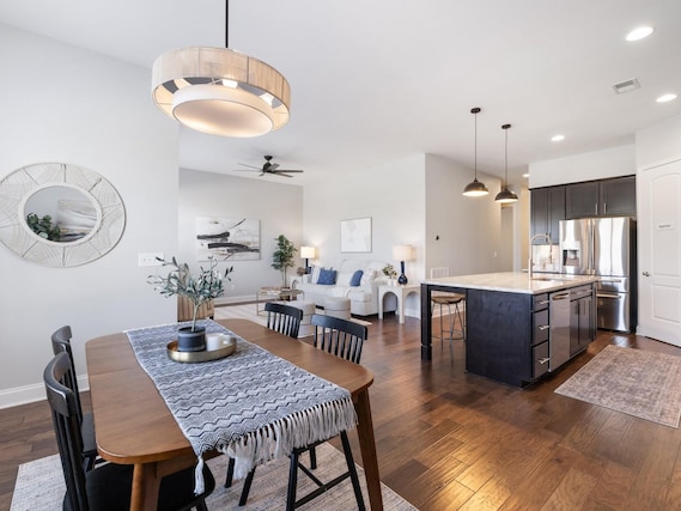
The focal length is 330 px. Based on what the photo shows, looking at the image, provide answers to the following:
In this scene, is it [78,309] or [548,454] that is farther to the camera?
[78,309]

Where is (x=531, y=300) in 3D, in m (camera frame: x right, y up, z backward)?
(1.68, -0.40, -2.91)

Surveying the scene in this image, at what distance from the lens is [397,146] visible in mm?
5600

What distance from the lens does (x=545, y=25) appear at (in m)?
2.58

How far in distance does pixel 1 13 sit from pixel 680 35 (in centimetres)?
533

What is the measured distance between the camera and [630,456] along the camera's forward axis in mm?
2049

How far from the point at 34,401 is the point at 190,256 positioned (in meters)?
4.84

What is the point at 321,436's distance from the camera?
1137 millimetres

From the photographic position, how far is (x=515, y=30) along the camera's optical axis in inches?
104

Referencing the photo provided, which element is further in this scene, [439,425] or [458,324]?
[458,324]

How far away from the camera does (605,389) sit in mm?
2976

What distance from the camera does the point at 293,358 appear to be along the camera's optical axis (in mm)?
1617

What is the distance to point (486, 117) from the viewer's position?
4339mm

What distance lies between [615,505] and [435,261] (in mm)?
4714

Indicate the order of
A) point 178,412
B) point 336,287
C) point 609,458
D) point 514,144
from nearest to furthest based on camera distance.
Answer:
point 178,412 → point 609,458 → point 514,144 → point 336,287

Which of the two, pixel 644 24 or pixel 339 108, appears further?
pixel 339 108

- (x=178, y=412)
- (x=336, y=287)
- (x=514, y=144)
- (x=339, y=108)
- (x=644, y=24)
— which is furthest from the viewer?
(x=336, y=287)

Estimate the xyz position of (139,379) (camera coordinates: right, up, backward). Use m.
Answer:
(-0.84, -0.52, -1.34)

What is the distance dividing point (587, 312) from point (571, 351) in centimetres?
66

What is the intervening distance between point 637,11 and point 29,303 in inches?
206

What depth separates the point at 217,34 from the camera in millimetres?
2656

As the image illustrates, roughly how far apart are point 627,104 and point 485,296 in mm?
3031

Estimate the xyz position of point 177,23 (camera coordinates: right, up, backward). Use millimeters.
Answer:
(-1267, 1805, -2517)
